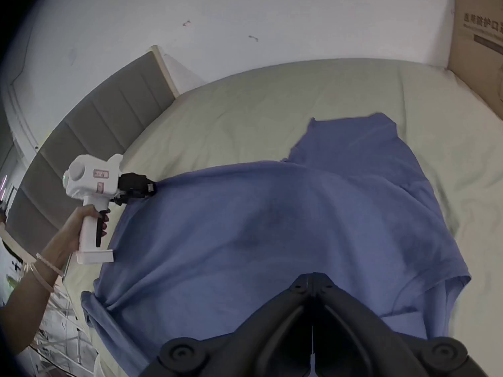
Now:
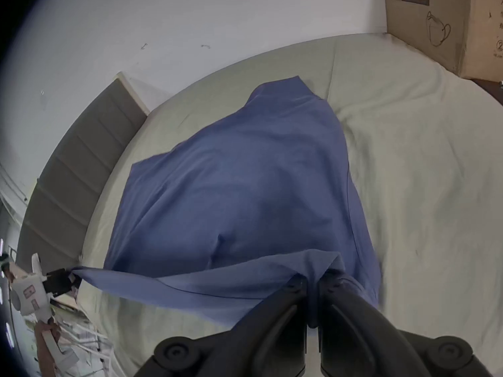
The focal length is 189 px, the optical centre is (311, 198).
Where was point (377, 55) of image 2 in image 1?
[447, 99]
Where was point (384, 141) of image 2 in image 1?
[468, 229]
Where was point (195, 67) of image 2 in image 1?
[237, 58]
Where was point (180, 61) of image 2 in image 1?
[223, 48]
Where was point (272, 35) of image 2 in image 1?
[330, 44]
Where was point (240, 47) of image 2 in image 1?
[291, 49]
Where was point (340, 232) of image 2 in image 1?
hidden
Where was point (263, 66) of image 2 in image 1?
[318, 77]
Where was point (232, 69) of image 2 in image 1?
[279, 70]
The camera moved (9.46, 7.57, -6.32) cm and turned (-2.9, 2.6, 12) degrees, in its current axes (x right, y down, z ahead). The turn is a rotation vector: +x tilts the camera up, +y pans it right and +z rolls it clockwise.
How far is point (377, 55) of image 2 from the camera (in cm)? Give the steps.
Same point in image 1: (447, 99)
Lens distortion: too large to triangulate
Depth ≈ 47.6 cm
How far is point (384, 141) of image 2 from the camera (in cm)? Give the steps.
Same point in image 1: (468, 229)
Lens distortion: too large to triangulate
Depth ≈ 27.2 cm
